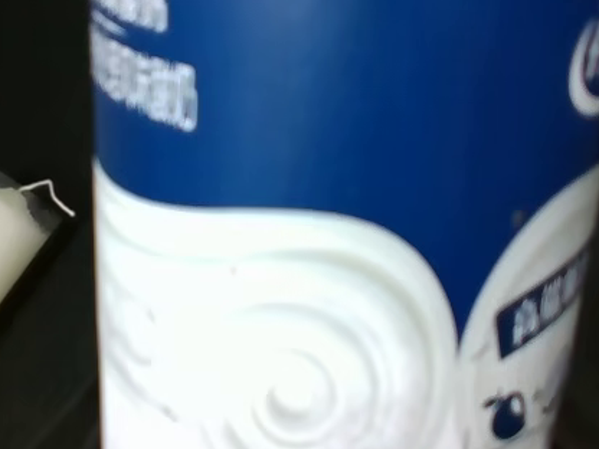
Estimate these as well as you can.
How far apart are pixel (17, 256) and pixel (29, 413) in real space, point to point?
about 3 inches
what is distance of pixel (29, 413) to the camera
about 16 inches
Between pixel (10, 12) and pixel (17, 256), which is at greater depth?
pixel (10, 12)
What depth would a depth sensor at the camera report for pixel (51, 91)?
about 17 inches
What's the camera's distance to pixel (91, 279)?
about 17 inches
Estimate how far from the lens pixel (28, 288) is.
about 17 inches
